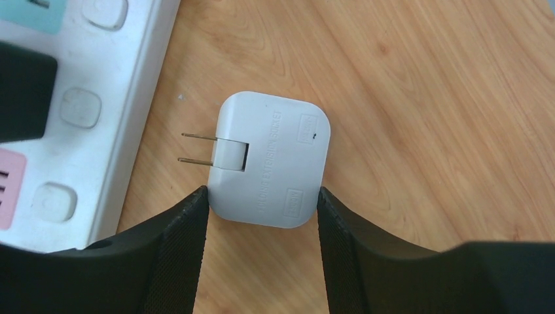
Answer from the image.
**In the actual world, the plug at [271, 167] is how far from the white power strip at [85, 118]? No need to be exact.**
About 84mm, straight-line.

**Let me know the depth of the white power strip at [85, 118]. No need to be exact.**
Maybe 116mm.

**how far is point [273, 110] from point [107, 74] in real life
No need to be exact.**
Just about 74mm.

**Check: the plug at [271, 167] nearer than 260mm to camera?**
Yes

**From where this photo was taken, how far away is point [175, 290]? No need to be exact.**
It's roughly 95mm from the lens.

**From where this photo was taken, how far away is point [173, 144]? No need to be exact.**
Roughly 150mm from the viewpoint.

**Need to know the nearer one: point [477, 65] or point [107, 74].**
That's point [107, 74].

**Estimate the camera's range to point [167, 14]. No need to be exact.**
Roughly 123mm from the viewpoint.

